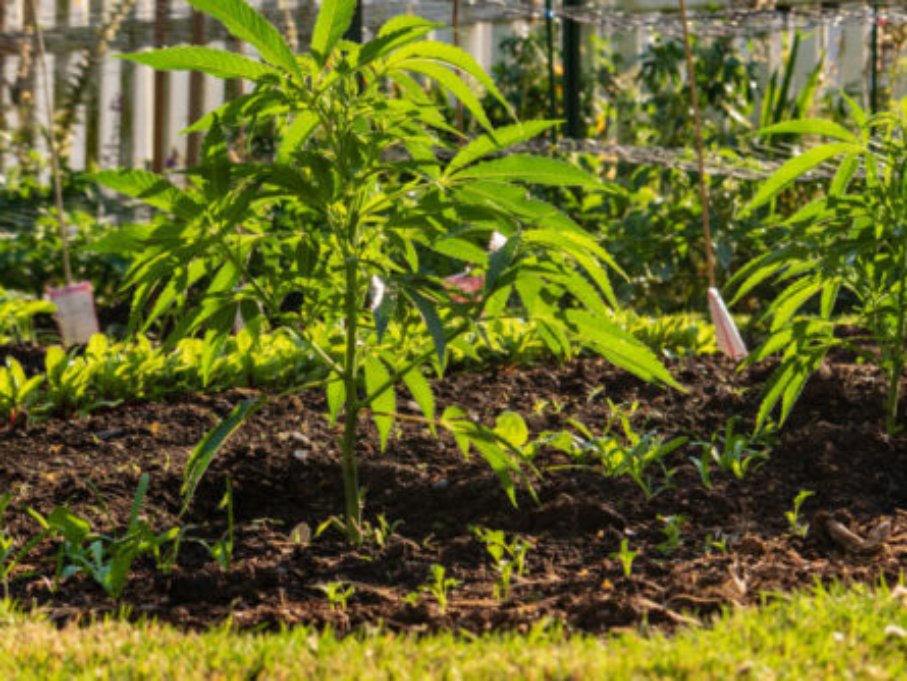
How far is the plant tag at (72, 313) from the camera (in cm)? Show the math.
Edge pixels: (68, 284), (83, 344)
True span ≈ 20.8 cm
Apparent span = √((83 - 68)² + (344 - 284)²) = 62 px
Focal length ≈ 1460 px
Depth = focal length · true span / apparent span = 1460 · 20.8 / 62 = 489.8 cm
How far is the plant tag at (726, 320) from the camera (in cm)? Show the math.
Edge pixels: (708, 288), (740, 360)
True span ≈ 23.4 cm
Apparent span = √((740 - 708)² + (360 - 288)²) = 79 px
Depth = focal length · true span / apparent span = 1460 · 23.4 / 79 = 432.5 cm
